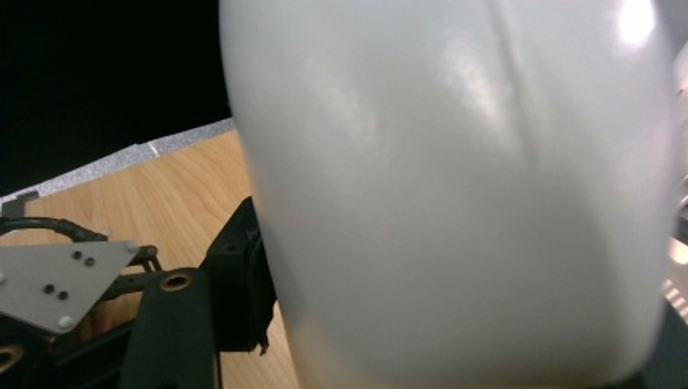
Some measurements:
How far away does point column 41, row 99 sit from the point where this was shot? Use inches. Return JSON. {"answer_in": 35.9}
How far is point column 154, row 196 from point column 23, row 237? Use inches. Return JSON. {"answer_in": 4.9}
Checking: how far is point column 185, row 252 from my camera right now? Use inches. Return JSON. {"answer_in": 13.7}
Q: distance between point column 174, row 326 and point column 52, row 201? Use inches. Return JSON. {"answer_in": 17.5}
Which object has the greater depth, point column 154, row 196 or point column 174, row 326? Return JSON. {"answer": "point column 154, row 196"}
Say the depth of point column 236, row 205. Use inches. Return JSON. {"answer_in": 15.5}
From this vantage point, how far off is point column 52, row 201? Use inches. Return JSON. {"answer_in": 15.5}
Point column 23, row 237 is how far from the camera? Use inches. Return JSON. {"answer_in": 14.0}
